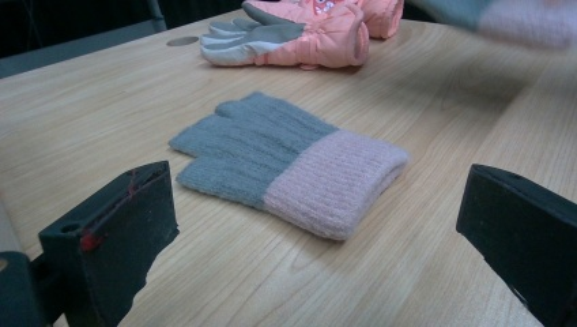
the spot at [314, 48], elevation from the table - 3 centimetres.
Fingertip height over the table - 5 centimetres.
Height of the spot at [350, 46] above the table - 3 centimetres.
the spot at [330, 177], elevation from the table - 2 centimetres.
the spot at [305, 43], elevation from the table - 3 centimetres.
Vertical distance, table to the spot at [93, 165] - 0 centimetres.
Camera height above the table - 13 centimetres.
